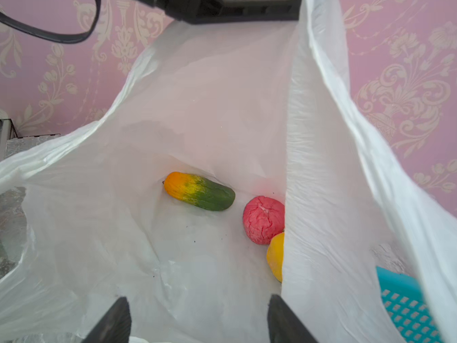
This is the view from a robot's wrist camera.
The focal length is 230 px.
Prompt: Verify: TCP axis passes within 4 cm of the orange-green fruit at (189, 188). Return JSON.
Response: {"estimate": false}

